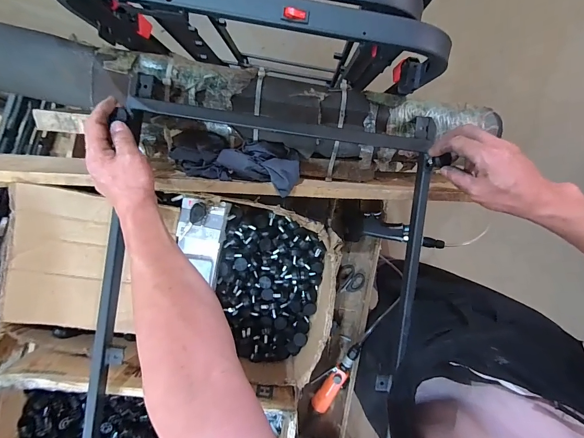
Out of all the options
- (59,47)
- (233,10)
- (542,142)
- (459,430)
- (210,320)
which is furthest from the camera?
(542,142)

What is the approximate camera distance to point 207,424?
11.74 inches

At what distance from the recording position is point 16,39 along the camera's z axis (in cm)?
51.9

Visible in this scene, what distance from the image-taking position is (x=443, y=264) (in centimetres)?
129.6

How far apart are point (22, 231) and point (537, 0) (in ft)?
7.549

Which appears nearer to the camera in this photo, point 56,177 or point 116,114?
point 116,114

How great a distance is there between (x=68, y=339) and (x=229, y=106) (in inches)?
20.77

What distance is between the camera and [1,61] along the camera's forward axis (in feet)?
1.743

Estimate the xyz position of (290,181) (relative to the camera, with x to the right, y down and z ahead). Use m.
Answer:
(-0.002, -0.063, 0.530)

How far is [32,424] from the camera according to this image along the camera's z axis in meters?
0.645

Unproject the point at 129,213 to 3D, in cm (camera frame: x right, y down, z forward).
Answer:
(-21.4, -0.8, 43.2)

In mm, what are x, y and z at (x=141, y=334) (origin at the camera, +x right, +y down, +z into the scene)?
(-166, 128, 367)

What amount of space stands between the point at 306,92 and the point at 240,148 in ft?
0.477

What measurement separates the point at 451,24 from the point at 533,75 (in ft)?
1.770

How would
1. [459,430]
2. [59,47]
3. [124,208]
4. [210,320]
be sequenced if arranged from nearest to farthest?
[459,430] → [210,320] → [124,208] → [59,47]

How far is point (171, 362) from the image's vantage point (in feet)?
1.123

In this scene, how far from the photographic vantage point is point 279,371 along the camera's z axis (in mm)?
644

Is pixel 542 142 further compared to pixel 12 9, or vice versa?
pixel 542 142

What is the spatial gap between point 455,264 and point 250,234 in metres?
0.996

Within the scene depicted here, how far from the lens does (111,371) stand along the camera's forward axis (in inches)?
22.04

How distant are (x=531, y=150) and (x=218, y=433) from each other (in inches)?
83.48

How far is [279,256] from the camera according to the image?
2.235ft

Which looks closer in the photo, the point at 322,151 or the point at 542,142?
the point at 322,151
